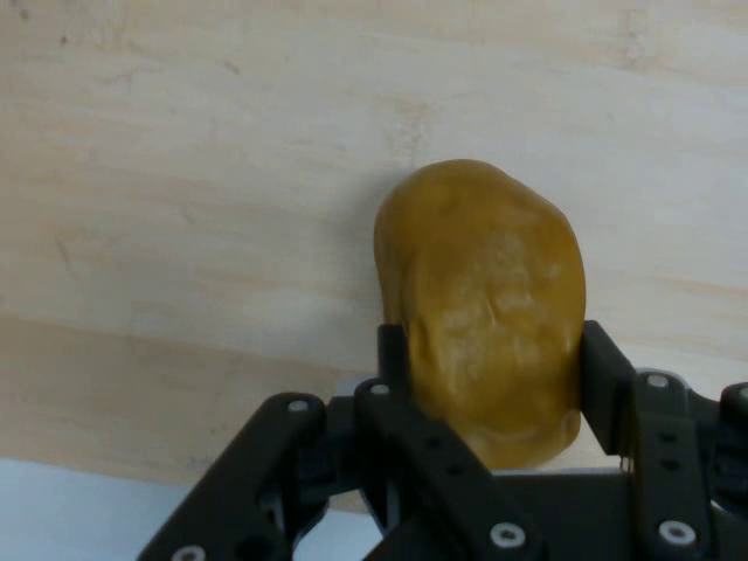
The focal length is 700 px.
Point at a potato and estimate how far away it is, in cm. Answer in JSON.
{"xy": [479, 260], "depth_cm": 17.2}
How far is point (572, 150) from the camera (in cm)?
23.7
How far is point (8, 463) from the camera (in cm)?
22.6
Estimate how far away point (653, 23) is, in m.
0.243
